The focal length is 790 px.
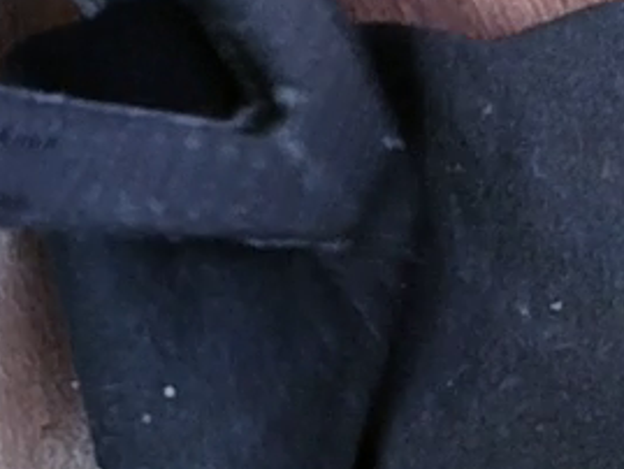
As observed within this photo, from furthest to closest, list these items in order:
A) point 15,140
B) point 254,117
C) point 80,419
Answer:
point 80,419 → point 254,117 → point 15,140

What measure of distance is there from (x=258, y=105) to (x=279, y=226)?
1.2 cm

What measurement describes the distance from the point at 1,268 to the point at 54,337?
1.4 centimetres

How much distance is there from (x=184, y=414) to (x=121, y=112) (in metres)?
0.036

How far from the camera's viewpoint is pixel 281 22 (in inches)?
2.77

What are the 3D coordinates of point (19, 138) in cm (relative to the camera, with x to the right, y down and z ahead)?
(-2.0, -0.7, 5.2)

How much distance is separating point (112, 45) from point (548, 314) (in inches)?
2.35

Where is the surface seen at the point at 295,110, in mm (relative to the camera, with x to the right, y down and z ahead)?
(-2, -12, 74)

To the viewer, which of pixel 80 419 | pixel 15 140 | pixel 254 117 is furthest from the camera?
pixel 80 419

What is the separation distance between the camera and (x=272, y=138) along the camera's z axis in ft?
0.238

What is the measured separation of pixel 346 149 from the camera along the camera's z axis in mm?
82

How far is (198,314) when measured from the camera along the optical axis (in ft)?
0.270

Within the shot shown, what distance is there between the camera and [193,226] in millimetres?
68

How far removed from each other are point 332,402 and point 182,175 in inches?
1.38

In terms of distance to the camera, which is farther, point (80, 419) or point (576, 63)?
point (80, 419)

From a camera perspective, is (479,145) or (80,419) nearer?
(479,145)

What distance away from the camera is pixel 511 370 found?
0.091 meters

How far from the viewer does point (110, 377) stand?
0.084 meters

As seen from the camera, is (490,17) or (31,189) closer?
(31,189)

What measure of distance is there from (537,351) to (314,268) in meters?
0.029

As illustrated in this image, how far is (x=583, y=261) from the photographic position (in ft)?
0.293

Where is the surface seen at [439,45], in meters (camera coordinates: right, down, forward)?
(0.016, -0.023, 0.094)

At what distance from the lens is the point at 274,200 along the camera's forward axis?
2.94 inches
